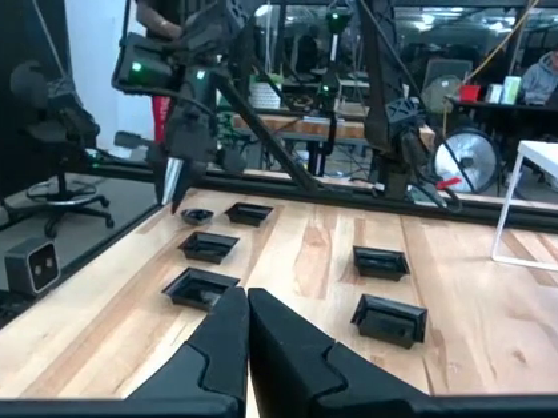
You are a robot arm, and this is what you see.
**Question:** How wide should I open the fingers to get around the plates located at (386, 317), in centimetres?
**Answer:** Close to 6.3 centimetres.

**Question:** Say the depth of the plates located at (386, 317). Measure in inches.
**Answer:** It's roughly 16.0 inches from the lens.

